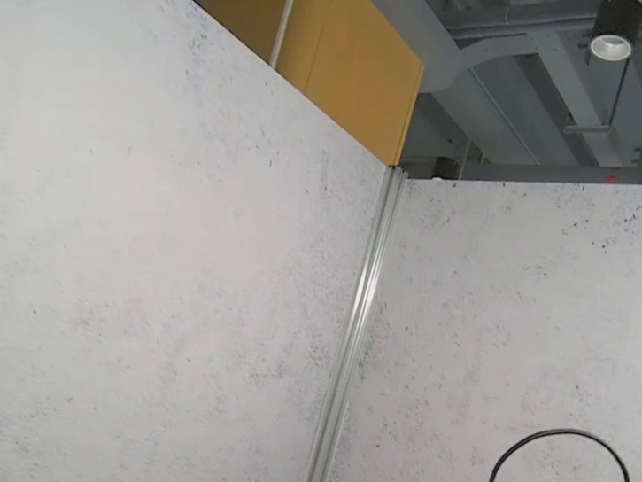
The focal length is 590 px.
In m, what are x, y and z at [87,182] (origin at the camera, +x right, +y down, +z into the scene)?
(-0.272, -0.055, 0.734)

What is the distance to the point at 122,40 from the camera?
758mm

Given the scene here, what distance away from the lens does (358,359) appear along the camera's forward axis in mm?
1063

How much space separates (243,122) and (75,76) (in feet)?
0.773

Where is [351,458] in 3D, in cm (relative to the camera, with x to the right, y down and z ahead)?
(5.6, 36.9, 101.5)

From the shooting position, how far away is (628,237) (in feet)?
2.745

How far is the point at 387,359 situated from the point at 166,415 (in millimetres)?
394

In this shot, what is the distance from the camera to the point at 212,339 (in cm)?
87.6

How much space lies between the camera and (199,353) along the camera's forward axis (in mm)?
861

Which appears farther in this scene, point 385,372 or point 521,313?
point 385,372

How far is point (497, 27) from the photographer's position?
2.683m

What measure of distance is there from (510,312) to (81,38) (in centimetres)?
66.9

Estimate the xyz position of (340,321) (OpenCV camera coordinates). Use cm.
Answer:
(3.9, 14.5, 107.4)

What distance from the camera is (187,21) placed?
81.9cm

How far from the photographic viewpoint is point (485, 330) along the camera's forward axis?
3.051 ft

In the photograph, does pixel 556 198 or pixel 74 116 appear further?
pixel 556 198

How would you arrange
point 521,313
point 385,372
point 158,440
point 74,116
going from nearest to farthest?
point 74,116 < point 158,440 < point 521,313 < point 385,372

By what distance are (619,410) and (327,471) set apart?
511 millimetres

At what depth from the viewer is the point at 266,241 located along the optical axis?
93.7cm

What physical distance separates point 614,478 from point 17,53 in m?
0.859

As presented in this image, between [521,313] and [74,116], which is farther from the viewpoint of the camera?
[521,313]

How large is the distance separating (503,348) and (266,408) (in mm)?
395

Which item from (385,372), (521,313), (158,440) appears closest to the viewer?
(158,440)
